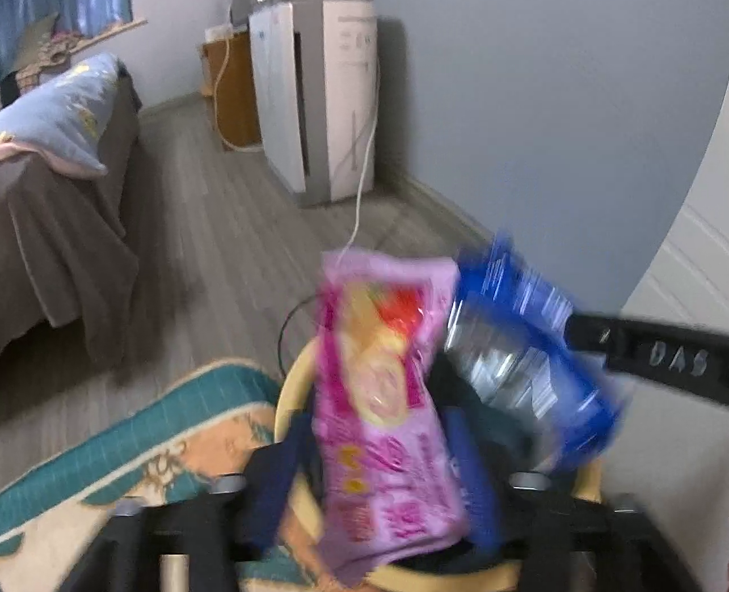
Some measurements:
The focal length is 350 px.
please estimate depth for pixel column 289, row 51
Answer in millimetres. 641 millimetres from the camera.
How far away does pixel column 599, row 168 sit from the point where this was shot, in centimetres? It's about 43.4 centimetres away.
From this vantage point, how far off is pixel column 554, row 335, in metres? Roughly 0.179 metres.
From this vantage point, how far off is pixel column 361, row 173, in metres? Depth: 0.956 metres.
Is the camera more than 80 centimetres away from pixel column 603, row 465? no
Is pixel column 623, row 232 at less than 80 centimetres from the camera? yes
